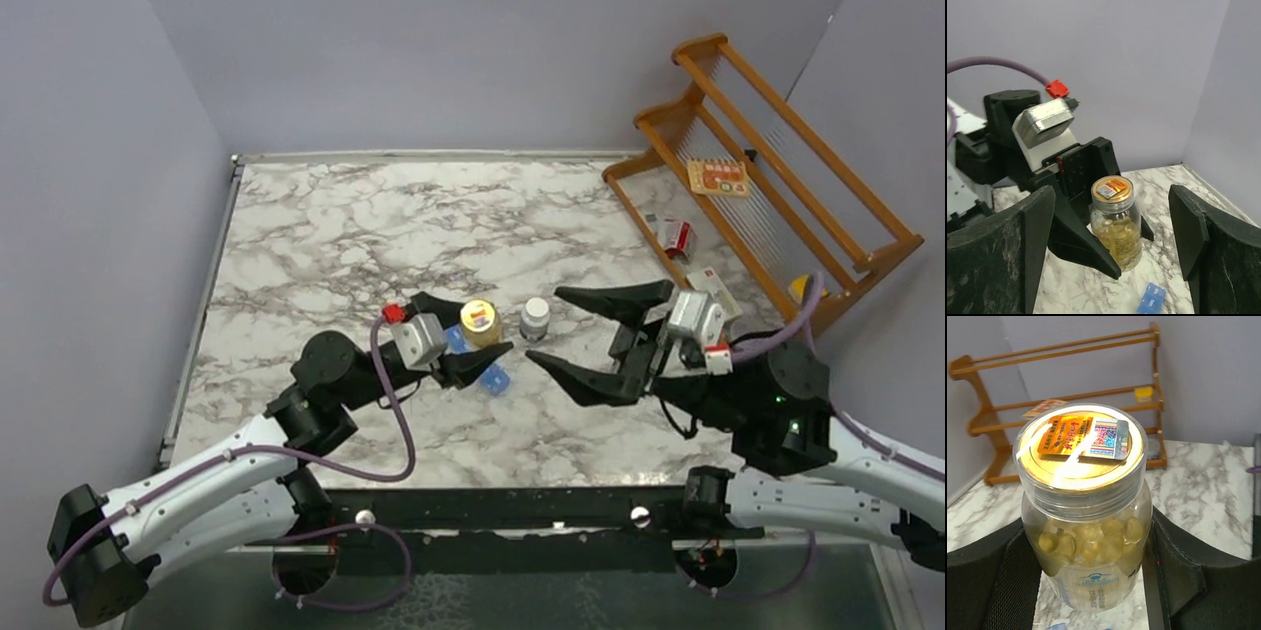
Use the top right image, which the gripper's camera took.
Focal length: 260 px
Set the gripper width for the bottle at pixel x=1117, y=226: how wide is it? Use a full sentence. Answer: The real width of the bottle at pixel x=1117, y=226 is roughly 47 millimeters.
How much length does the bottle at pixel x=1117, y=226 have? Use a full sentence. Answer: Based on the photo, the length of the bottle at pixel x=1117, y=226 is estimated at 99 millimeters.
